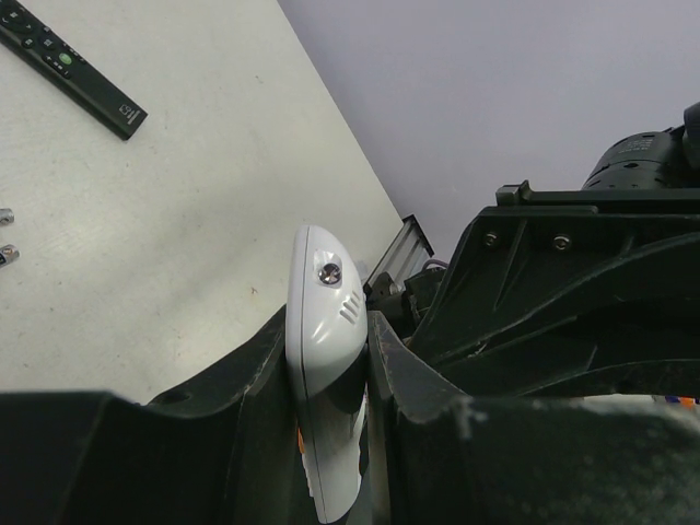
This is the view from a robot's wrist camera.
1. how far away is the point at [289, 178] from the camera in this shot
56.6 centimetres
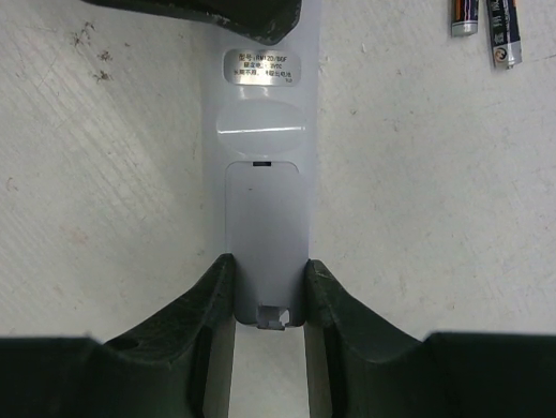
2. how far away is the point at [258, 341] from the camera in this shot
19.5 centimetres
